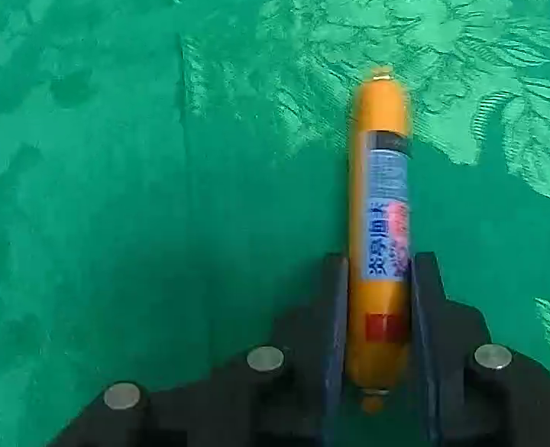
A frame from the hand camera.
Query: When you look at this picture and think about how far things are from the camera, which would you say is nearer, the sausage near x=379, y=224 or pixel x=127, y=142?
Result: the sausage near x=379, y=224
Query: the depth at pixel x=35, y=139 in centimeters? Roughly is fine. Spell it out.
Result: seventeen centimetres
Query: What distance is pixel x=283, y=189 from the camera at in centimeters? Roughly is fine. Spell it out.
Result: fourteen centimetres
